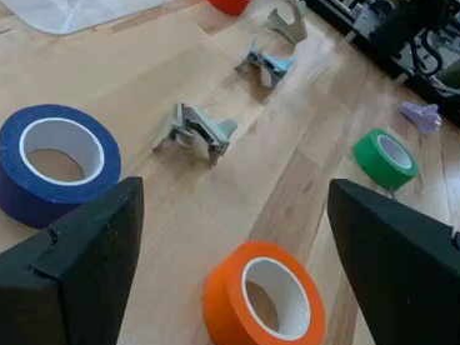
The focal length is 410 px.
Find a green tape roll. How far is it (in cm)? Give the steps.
Location: (385, 159)
Endpoints: (363, 138), (407, 181)
Size in the image = sqrt((407 - 363)^2 + (181 - 138)^2) = 62 px
Physical size: about 5.8 cm
Depth = focal length * physical size / size in the image = 410 * 5.8 / 62 = 38.4 cm
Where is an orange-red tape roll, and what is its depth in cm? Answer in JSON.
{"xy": [260, 264], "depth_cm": 22.8}
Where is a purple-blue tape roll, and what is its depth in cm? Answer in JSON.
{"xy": [49, 126], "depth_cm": 21.6}
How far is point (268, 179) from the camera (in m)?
0.317
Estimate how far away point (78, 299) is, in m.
0.064
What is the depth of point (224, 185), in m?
0.287
